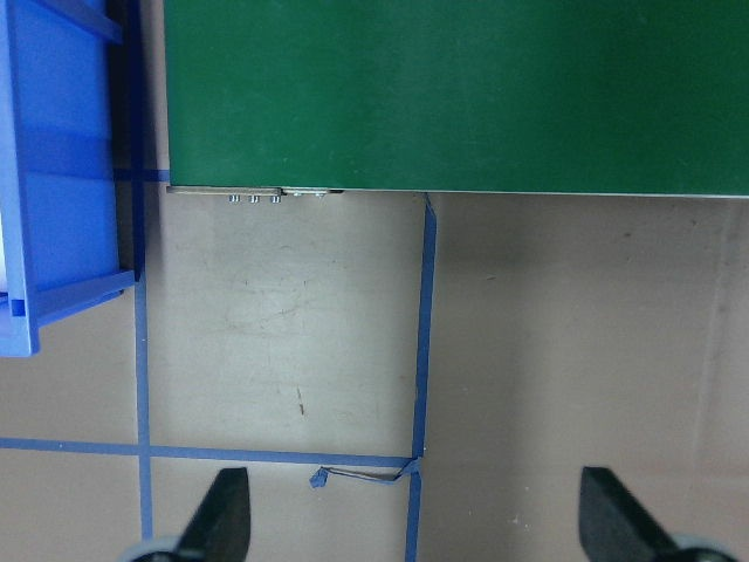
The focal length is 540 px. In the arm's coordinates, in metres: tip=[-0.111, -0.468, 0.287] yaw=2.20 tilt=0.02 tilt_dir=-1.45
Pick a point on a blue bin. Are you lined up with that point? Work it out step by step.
Blue bin: pixel (59, 240)
Going straight down, the gripper lands at: (400, 314)
Offset right in the image ≈ -0.228 m
Offset up in the image ≈ 0.069 m
Image right, in the arm's axes = (cos(yaw), sin(yaw)) = (cos(2.20), sin(2.20)) = (-0.589, 0.808)
Image up, in the arm's axes = (-sin(yaw), cos(yaw)) = (-0.808, -0.589)
Move = offset right * image right + offset up * image up = -0.228 * (-0.589, 0.808) + 0.069 * (-0.808, -0.589) = (0.079, -0.225) m
Goal = tip + move = (-0.111, -0.468) + (0.079, -0.225) = (-0.032, -0.693) m
Distance to move = sqrt(0.079^2 + (-0.225)^2) = 0.238 m
Lined up (within 0.02 m)? 0.238 >= 0.02, so no
